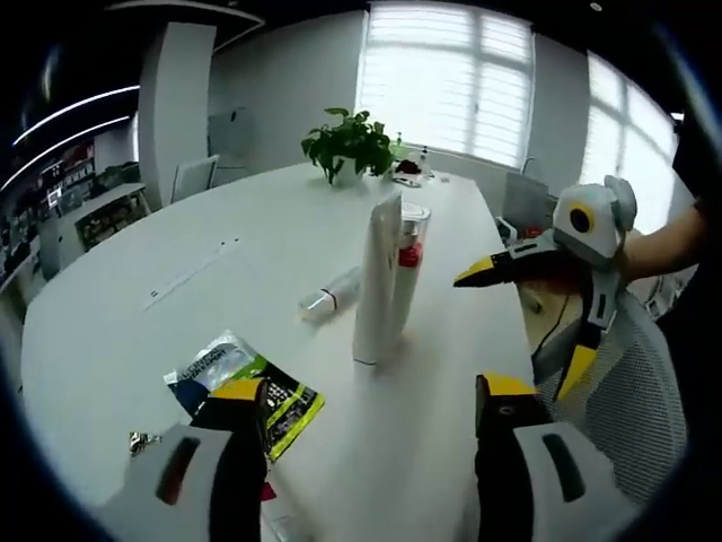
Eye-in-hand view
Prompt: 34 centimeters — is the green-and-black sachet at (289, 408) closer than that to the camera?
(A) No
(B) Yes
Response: B

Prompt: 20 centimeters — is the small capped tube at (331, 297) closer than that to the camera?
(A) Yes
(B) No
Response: B

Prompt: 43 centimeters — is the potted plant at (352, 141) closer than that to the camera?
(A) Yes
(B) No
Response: B

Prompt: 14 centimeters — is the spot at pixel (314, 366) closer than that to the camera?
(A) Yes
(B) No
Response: B

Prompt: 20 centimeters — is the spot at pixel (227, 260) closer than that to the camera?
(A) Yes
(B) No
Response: B

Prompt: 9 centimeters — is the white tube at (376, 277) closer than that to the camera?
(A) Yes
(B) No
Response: B

